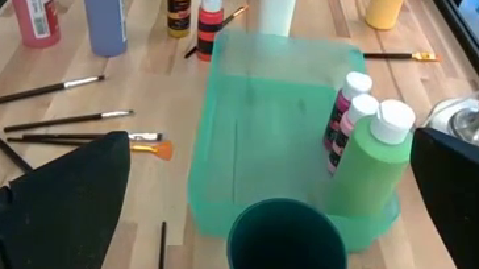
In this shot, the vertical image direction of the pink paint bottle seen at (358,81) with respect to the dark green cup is up.
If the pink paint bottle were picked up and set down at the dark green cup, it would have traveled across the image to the left.
